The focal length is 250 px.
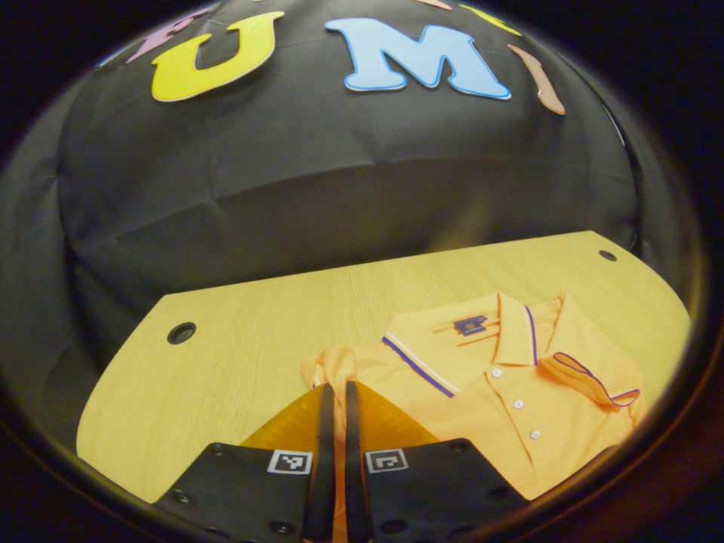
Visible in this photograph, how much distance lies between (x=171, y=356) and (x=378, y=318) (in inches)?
11.73

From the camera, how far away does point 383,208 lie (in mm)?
412

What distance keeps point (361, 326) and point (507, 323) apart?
0.171 metres

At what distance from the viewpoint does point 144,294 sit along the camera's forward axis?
0.455 m

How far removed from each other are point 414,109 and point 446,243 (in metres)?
0.296

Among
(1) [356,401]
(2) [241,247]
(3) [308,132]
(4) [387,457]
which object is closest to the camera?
(4) [387,457]

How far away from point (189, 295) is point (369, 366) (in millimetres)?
413

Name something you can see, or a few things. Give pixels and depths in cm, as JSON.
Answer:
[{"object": "shirt", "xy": [503, 391], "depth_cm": 16.0}, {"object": "light wooden table", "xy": [246, 354], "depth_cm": 25.0}]

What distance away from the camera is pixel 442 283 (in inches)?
13.59

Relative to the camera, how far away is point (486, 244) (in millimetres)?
470

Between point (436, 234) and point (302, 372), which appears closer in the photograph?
point (302, 372)

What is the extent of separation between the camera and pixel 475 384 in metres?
0.177

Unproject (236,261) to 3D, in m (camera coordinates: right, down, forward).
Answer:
(-0.251, -0.025, 0.436)

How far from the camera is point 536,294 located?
28.2cm

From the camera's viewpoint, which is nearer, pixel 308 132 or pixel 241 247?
pixel 308 132

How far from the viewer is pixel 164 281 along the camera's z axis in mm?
445

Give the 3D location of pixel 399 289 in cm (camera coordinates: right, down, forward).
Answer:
(5.4, 3.0, 34.3)

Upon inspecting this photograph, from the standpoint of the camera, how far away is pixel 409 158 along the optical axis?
370 mm
